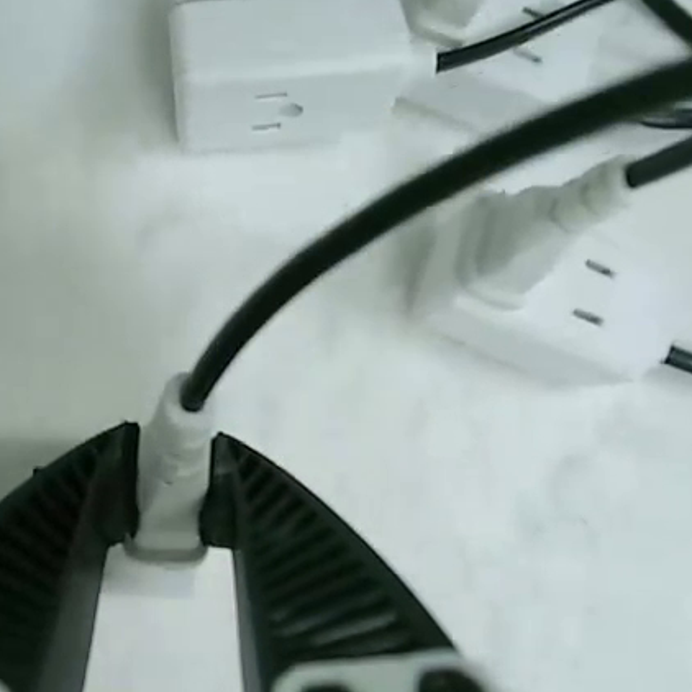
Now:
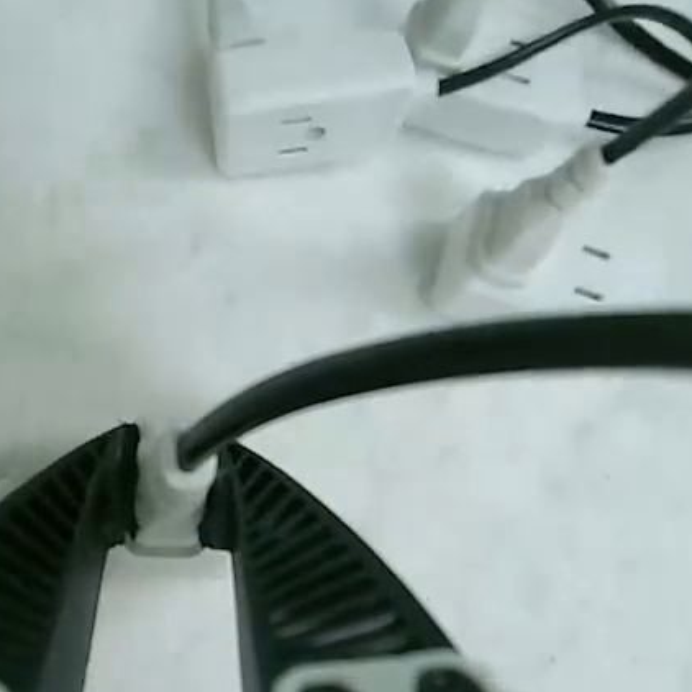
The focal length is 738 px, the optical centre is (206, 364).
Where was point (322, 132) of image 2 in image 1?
[299, 109]
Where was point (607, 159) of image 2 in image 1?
[629, 183]
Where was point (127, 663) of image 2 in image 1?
out of view
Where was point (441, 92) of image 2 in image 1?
[440, 68]
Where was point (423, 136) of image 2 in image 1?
[418, 114]
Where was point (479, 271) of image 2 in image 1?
[467, 286]
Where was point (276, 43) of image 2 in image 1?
out of view
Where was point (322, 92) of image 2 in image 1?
[301, 64]
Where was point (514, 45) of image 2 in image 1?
[528, 14]
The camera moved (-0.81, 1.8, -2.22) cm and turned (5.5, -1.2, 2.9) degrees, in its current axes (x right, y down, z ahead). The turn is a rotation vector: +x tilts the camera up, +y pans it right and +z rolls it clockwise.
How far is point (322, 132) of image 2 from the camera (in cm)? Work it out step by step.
In image 1: (299, 109)
Lens distortion: small
Corrected for the turn = (299, 109) rotated by (-5.5, 1.2, -2.9) degrees = (301, 181)
Disparity in y = 181 - 132 = 49 px
Pixels from centre = 181 - 364 = -183 px
Depth = (focal length * move down - pixels from centre * move ahead) / disparity = (738 * 1.8 - (-183) * (-2.22)) / 49 = (1328.4 - 406.26) / 49 = 922.14 / 49 = 18.8 cm
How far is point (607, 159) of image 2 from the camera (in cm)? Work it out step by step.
In image 1: (629, 183)
Lens distortion: small
Corrected for the turn = (629, 183) rotated by (-5.5, 1.2, -2.9) degrees = (633, 234)
Disparity in y = 234 - 159 = 75 px
Pixels from centre = 234 - 364 = -130 px
Depth = (focal length * move down - pixels from centre * move ahead) / disparity = (738 * 1.8 - (-130) * (-2.22)) / 75 = (1328.4 - 288.6) / 75 = 1039.8 / 75 = 13.9 cm
